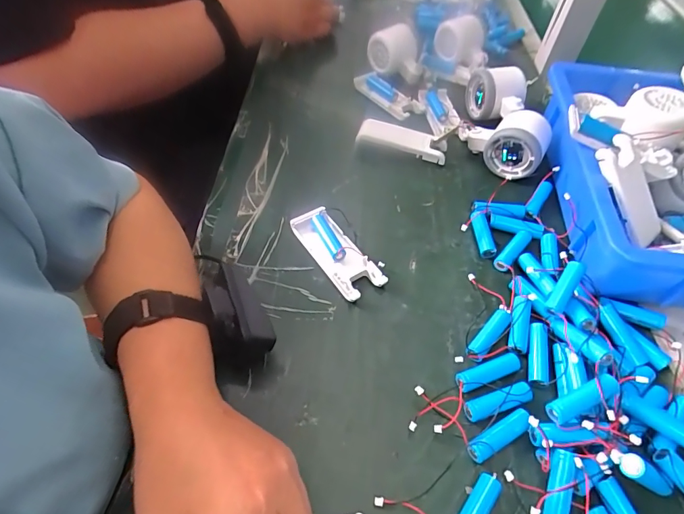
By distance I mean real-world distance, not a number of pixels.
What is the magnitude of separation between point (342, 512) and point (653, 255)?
0.279 metres

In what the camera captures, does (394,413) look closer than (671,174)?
Yes

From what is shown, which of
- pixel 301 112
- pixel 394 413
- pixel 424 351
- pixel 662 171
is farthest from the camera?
pixel 301 112

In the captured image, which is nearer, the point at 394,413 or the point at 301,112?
the point at 394,413

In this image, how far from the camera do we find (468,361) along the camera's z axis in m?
0.315

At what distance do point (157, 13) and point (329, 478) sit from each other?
0.521 meters

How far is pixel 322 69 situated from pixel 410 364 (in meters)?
0.462

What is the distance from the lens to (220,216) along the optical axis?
1.330ft

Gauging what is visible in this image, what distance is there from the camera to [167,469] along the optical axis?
0.204 meters

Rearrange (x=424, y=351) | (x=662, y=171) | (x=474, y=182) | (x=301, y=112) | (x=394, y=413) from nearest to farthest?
1. (x=394, y=413)
2. (x=424, y=351)
3. (x=662, y=171)
4. (x=474, y=182)
5. (x=301, y=112)

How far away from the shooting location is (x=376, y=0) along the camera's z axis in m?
0.821

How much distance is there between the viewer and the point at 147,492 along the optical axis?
20.2cm

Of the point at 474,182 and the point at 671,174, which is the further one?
the point at 474,182

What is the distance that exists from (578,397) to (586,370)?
2.8cm

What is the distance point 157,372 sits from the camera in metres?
0.236

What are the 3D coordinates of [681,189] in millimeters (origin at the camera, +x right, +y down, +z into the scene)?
(310, -61, 374)

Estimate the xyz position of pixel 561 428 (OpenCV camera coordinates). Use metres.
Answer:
(0.145, 0.113, 0.270)

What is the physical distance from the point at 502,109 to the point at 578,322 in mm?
279

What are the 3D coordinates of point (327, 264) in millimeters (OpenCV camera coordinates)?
(-13, 7, 377)

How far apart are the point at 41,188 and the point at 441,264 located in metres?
0.309

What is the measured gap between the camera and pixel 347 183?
449 millimetres

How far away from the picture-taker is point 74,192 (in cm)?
25.0

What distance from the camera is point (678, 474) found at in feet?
0.867
